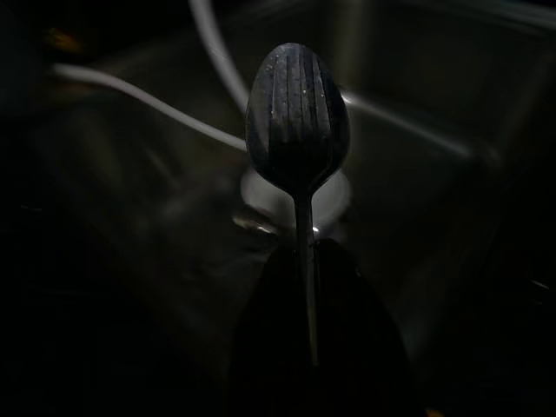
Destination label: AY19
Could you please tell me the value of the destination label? The destination label is AY19.
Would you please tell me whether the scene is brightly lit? No, the scene is very dark.
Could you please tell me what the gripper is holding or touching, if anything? The gripper itself can't be made out clearly in the dark, so I can't say for certain whether it is holding or touching anything.
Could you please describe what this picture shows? The picture shows a very dim scene with a dark metal spoon upright in the middle, with pale, blurry cable-like strands and a light rounded shape behind it.
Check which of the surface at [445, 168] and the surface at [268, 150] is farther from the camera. The surface at [445, 168]
